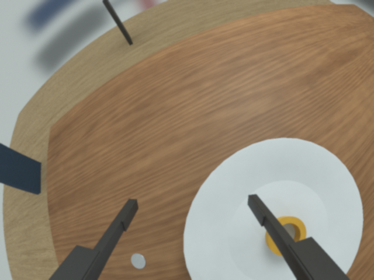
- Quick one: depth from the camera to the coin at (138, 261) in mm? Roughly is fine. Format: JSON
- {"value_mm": 185}
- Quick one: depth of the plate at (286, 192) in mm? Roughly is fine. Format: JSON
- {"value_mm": 174}
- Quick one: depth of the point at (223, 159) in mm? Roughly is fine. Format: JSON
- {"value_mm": 220}
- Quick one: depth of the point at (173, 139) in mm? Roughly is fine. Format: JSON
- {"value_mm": 253}
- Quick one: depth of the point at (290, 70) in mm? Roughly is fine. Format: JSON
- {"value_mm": 249}
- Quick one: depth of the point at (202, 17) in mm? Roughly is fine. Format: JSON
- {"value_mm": 2108}
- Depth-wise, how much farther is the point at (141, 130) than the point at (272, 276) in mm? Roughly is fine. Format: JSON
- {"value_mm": 144}
